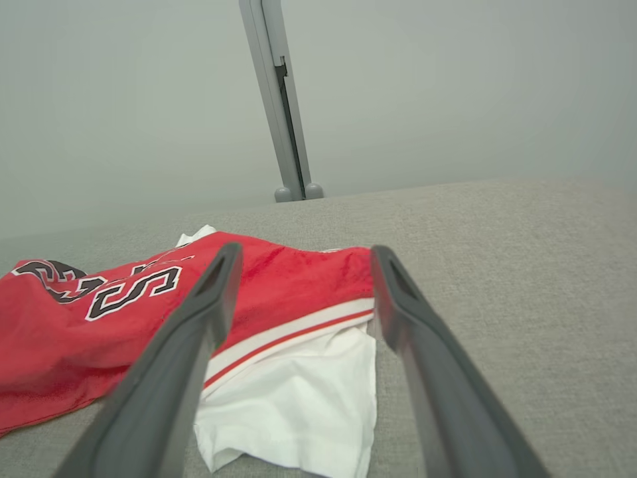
Guess how far the point at <389, 113> is from the lens.
a) 354 millimetres b) 617 millimetres c) 202 millimetres

b) 617 millimetres

Guess how far the point at <185, 423> is from the lens.
a) 193 millimetres b) 63 millimetres c) 339 millimetres d) 110 millimetres

b) 63 millimetres

Guess how far the point at <220, 60> is from the lens.
a) 582 millimetres b) 1026 millimetres

a) 582 millimetres

